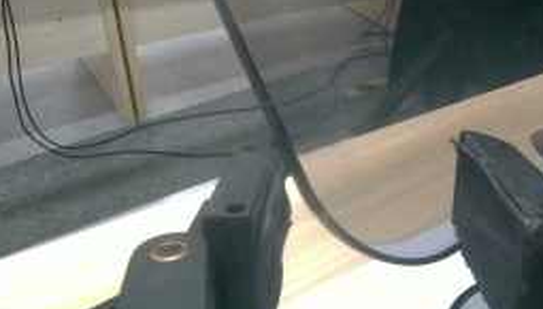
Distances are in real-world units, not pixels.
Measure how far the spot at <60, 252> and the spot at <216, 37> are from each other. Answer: 1.72 m
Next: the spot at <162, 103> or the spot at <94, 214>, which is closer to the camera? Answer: the spot at <94, 214>
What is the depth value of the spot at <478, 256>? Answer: 0.09 m
